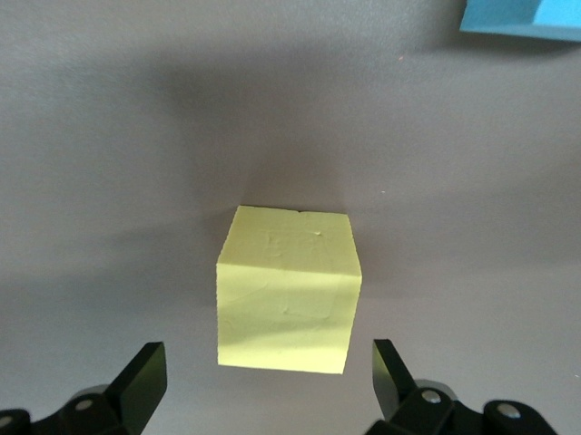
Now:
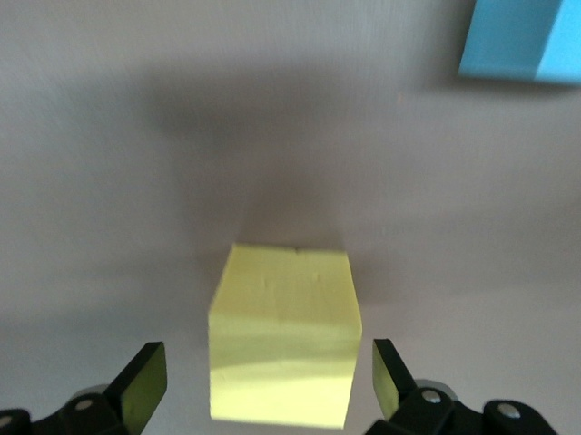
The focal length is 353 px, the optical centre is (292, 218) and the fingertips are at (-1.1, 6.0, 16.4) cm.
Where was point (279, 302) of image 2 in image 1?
[283, 255]
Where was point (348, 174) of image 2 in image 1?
[349, 138]
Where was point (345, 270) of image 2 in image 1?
[346, 227]
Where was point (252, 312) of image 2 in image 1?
[258, 262]
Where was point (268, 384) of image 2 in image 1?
[272, 331]
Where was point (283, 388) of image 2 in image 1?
[286, 335]
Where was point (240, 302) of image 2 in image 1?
[245, 254]
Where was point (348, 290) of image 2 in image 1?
[348, 243]
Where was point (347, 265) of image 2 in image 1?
[347, 223]
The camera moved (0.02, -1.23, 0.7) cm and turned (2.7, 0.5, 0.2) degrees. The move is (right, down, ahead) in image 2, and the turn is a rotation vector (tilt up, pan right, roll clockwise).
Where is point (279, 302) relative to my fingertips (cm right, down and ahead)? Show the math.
Same point in image 1: (283, 255)
Lens distortion: small
Without the rotation = (283, 255) rotated by (-2.7, -0.5, -0.2) degrees = (280, 272)
Parallax in y = 272 − 302 = -30 px
Pixels from centre = 272 − 218 = 54 px
Depth = (focal length × move down − pixels from centre × move ahead) / parallax = (353 × (-1.23) − 54 × 0.7) / (-30) = (-434.19 − 37.8) / (-30) = -471.99 / (-30) = 15.7 cm
Right of the camera = (x − centre x) × depth / focal length = (279 − 292) × 15.7 / 353 = -0.6 cm
Down from the camera = (y − centre y) × depth / focal length = (302 − 218) × 15.7 / 353 = 3.7 cm
Offset = (right, down, depth) − fingertips = (-0.6, 3.7, 15.7) − (-1.1, 6.0, 16.4) = (0.5, -2.3, -0.7) cm
Between the fingers? no
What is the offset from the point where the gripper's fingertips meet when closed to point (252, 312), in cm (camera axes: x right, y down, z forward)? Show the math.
Same point in image 1: (258, 262)
Lens distortion: small
Without the rotation = (258, 262) rotated by (-2.7, -0.5, -0.2) degrees = (255, 279)
Parallax in y = 279 − 312 = -33 px
Pixels from centre = 279 − 218 = 61 px
Depth = (focal length × move down − pixels from centre × move ahead) / parallax = (353 × (-1.23) − 61 × 0.7) / (-33) = (-434.19 − 42.7) / (-33) = -476.89 / (-33) = 14.5 cm
Right of the camera = (x − centre x) × depth / focal length = (252 − 292) × 14.5 / 353 = -1.6 cm
Down from the camera = (y − centre y) × depth / focal length = (312 − 218) × 14.5 / 353 = 3.9 cm
Offset = (right, down, depth) − fingertips = (-1.6, 3.9, 14.5) − (-1.1, 6.0, 16.4) = (-0.5, -2.1, -1.9) cm
Between the fingers? no
